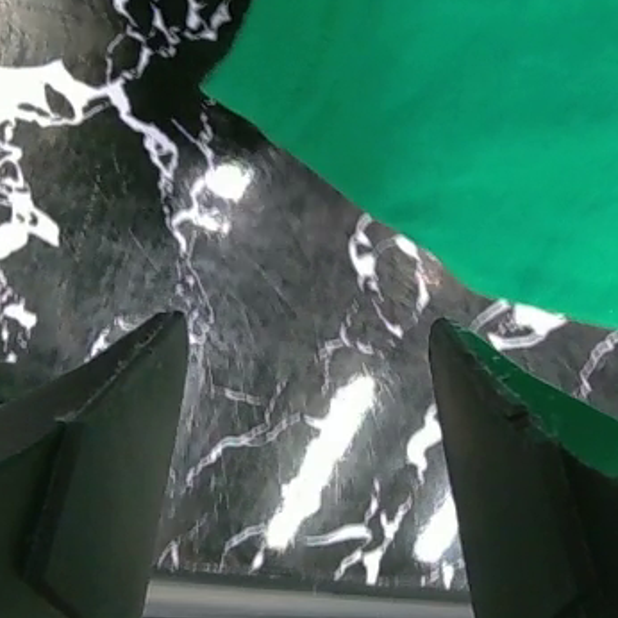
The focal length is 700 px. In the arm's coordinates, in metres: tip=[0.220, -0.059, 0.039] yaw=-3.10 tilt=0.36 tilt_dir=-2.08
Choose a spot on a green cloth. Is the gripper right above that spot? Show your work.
Green cloth: pixel (577, 45)
Where the gripper would land: (285, 260)
Error right in the image ≈ 0.066 m
Error up in the image ≈ 0.052 m
Image right, in the arm's axes = (cos(yaw), sin(yaw)) = (cos(-3.10), sin(-3.10)) = (-0.999, -0.042)
Image up, in the arm's axes = (-sin(yaw), cos(yaw)) = (0.042, -0.999)
Move = error right * image right + error up * image up = 0.066 * (-0.999, -0.042) + 0.052 * (0.042, -0.999) = (-0.064, -0.055) m
Goal = tip + move = (0.220, -0.059) + (-0.064, -0.055) = (0.156, -0.114) m
Distance to move = sqrt((-0.064)^2 + (-0.055)^2) = 0.084 m
Lined up (within 0.02 m)? 0.084 >= 0.02, so no
